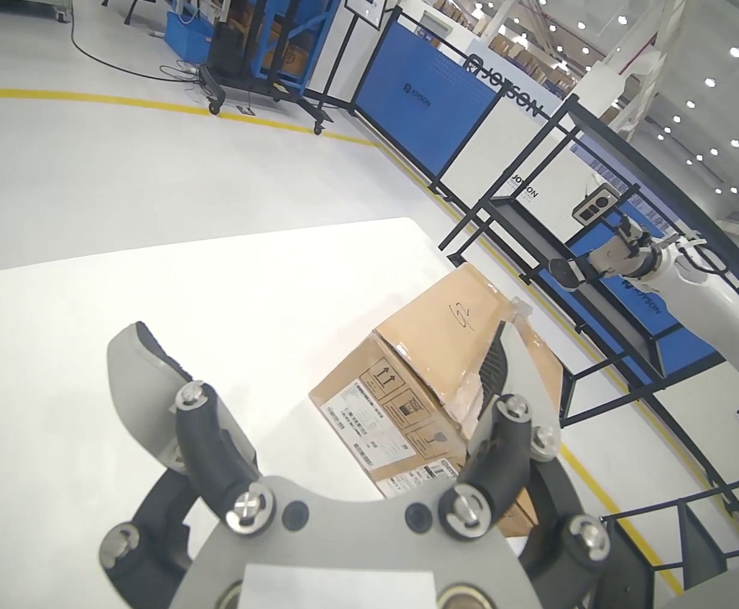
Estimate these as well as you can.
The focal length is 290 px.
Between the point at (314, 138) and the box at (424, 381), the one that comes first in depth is the box at (424, 381).
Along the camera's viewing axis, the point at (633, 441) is 2127 mm out.
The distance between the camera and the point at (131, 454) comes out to 244 mm.
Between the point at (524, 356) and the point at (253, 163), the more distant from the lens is the point at (253, 163).
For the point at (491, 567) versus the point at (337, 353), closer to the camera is the point at (491, 567).
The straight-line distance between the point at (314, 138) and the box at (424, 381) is 2798 mm.
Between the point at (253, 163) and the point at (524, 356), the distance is 2116 mm.
